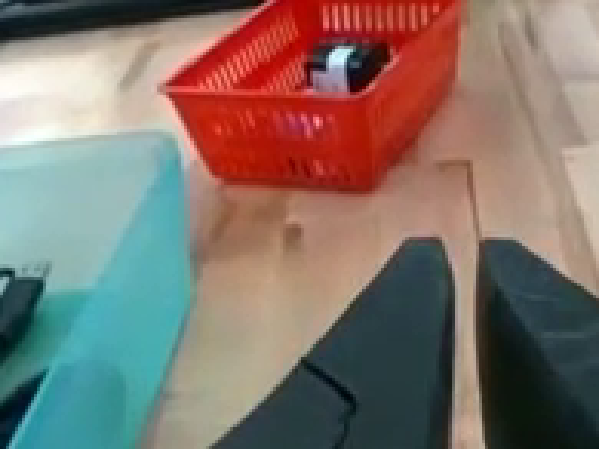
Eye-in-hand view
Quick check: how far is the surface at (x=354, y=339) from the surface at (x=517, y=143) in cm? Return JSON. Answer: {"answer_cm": 44.8}
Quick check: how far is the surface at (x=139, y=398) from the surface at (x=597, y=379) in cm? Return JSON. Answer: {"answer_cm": 32.1}
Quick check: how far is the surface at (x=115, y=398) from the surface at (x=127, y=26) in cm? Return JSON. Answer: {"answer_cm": 49.3}
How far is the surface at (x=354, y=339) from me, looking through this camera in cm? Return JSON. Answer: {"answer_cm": 7.9}
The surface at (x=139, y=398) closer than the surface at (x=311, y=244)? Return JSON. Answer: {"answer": true}
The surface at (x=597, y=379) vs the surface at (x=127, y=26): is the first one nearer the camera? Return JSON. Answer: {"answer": true}
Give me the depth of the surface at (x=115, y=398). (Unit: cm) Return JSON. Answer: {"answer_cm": 35.6}
